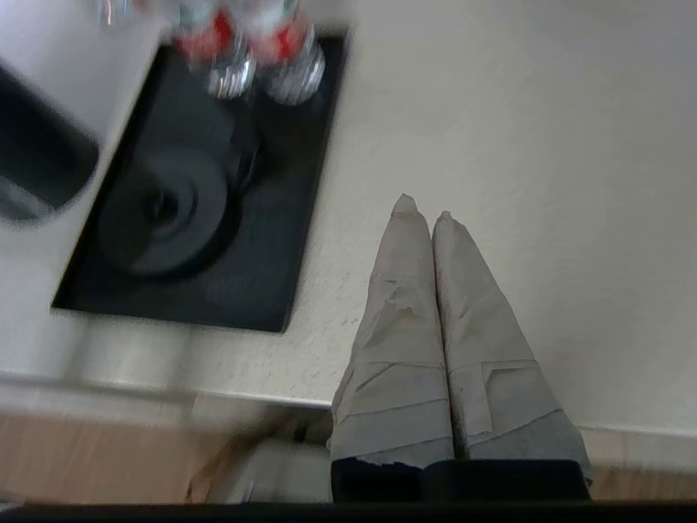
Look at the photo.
Q: Depth estimate for pixel (671, 365), please. In cm, please.
A: 33.4cm
Q: How far off is pixel (293, 171) from whoever took this picture, in cm?
A: 48.8cm
Q: what is distance of pixel (509, 72) to the camera
In cm, please.
A: 47.0cm
Q: what is distance of pixel (161, 173) to the camera
In cm, please.
A: 50.6cm
